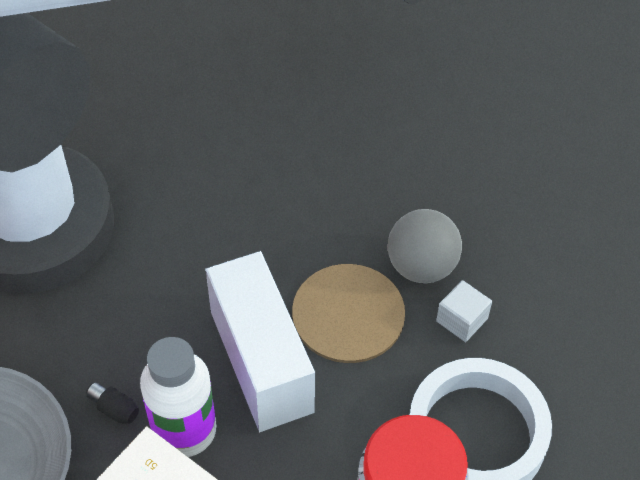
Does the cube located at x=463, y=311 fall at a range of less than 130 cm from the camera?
Yep.
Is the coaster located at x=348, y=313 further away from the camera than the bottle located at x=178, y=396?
Yep.
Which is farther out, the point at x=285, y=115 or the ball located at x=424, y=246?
point at x=285, y=115
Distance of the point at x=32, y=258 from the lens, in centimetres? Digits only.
87.1
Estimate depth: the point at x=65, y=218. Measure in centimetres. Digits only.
88.9
